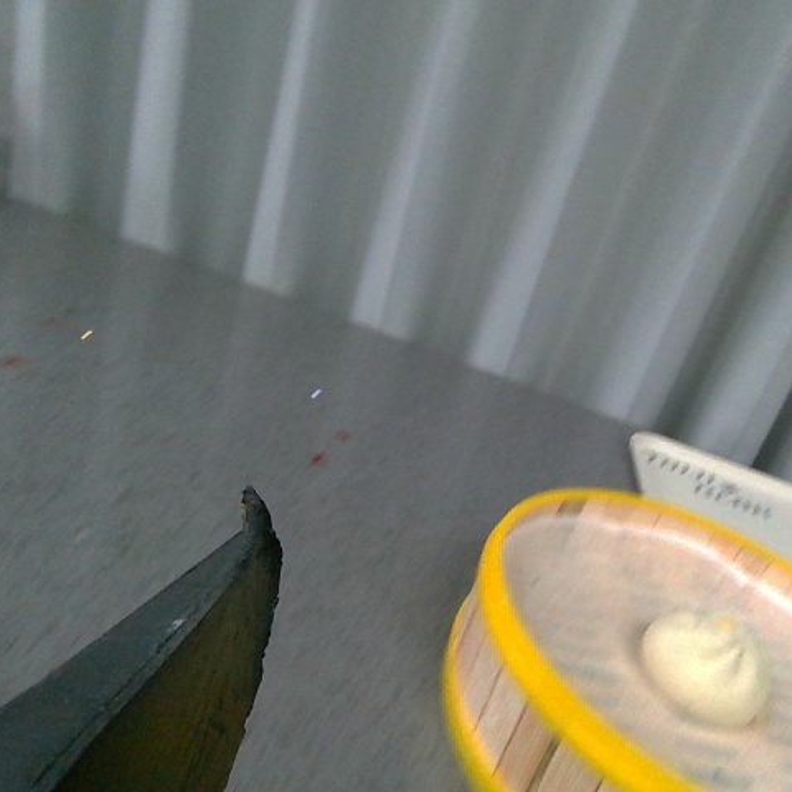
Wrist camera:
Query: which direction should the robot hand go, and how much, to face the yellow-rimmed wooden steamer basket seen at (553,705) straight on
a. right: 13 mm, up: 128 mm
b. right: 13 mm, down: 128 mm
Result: b
